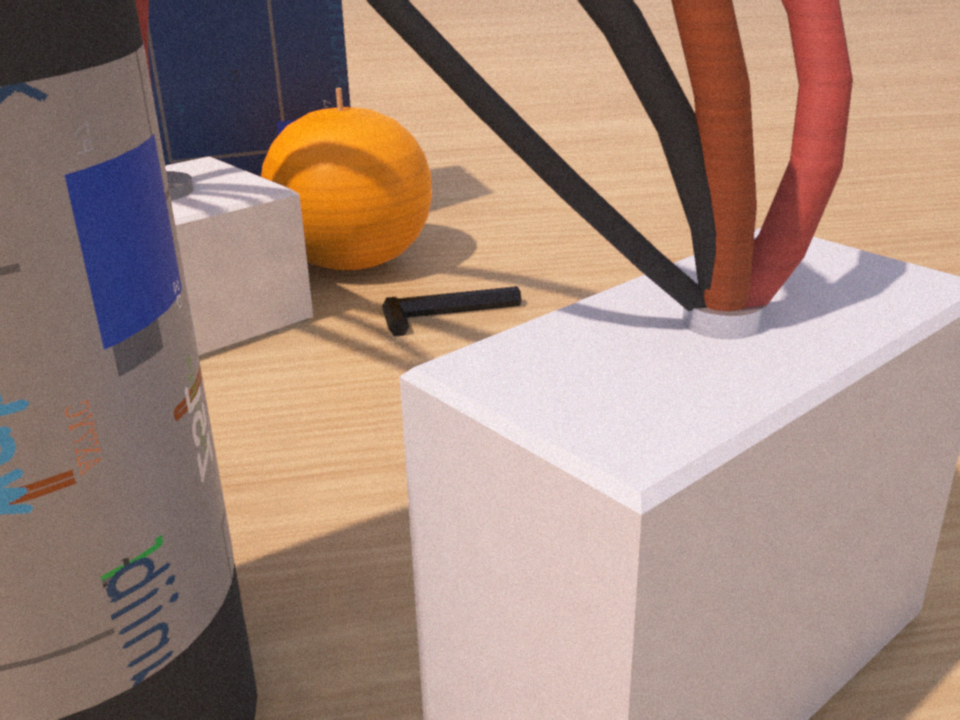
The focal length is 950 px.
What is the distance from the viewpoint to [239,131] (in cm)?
48.0

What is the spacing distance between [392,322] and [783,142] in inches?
15.57

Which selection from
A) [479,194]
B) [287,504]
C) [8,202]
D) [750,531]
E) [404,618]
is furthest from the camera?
[479,194]

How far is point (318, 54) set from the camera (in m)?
0.48

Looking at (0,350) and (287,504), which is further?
(287,504)

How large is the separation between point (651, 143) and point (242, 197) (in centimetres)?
37.6

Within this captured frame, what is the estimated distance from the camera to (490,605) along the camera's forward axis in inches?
7.03

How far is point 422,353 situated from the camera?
39.0 cm

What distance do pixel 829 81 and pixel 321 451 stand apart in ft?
0.68

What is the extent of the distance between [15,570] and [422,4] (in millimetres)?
1401

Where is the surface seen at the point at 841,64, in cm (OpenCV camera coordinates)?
(6.9, -5.6, 18.1)

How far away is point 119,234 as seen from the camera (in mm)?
153

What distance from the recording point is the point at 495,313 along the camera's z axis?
0.42 meters

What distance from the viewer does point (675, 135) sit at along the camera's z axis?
6.52 inches

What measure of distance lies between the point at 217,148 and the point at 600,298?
1.090 feet

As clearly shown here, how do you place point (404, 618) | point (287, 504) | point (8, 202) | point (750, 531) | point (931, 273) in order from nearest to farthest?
1. point (8, 202)
2. point (750, 531)
3. point (931, 273)
4. point (404, 618)
5. point (287, 504)

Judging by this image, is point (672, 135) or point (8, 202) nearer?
point (8, 202)

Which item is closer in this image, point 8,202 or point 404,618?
point 8,202

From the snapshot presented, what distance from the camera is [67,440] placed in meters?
0.15

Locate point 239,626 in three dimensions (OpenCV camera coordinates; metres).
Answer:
(-0.053, 0.059, 0.211)

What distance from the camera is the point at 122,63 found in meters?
0.15

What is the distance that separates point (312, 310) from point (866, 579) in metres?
0.28

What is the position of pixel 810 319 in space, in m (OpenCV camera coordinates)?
(0.066, -0.008, 0.191)
